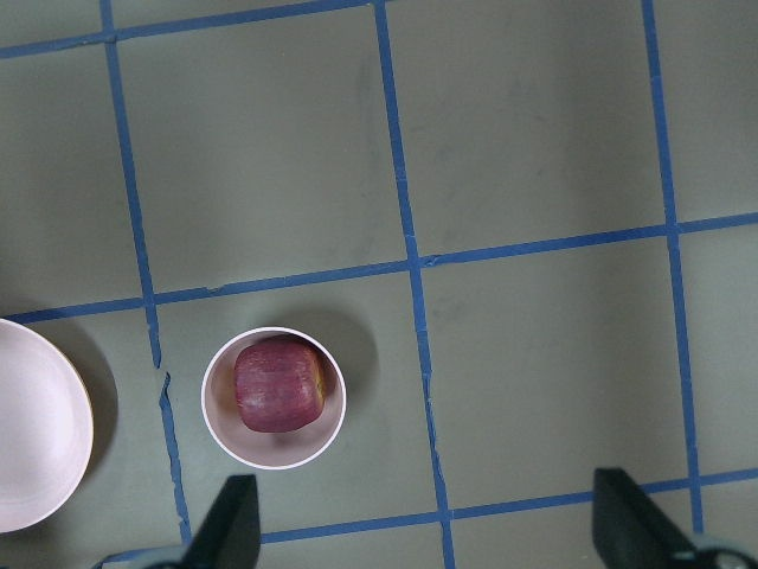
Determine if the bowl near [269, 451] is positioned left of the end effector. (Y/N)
Y
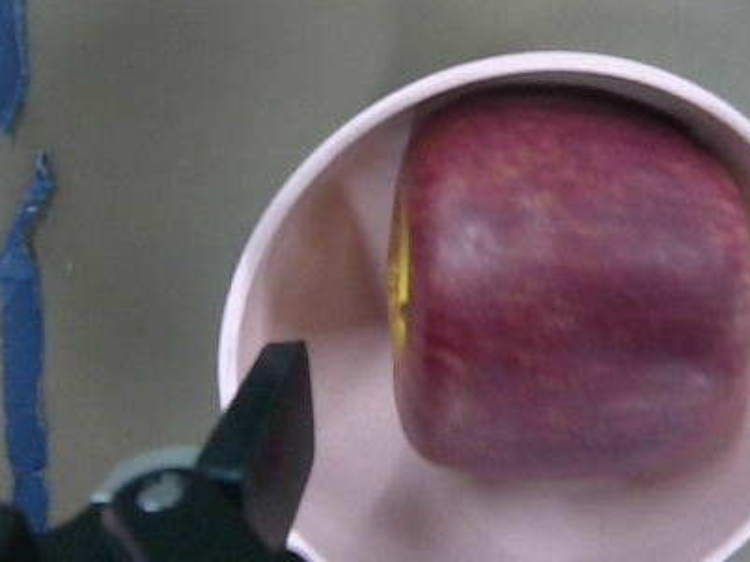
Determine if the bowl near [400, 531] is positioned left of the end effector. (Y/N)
Y
